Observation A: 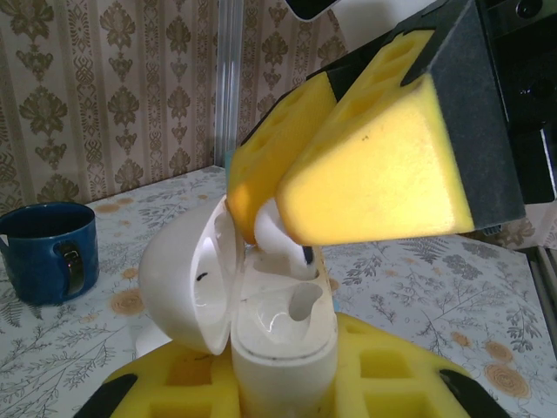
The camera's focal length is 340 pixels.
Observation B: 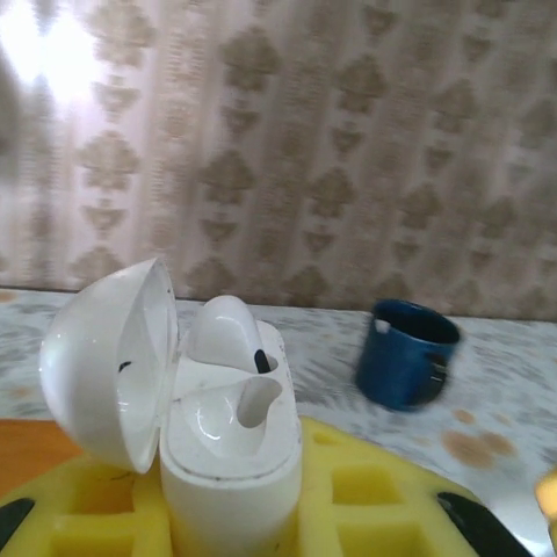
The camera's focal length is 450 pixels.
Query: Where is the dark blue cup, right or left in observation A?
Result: left
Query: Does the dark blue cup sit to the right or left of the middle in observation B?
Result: right
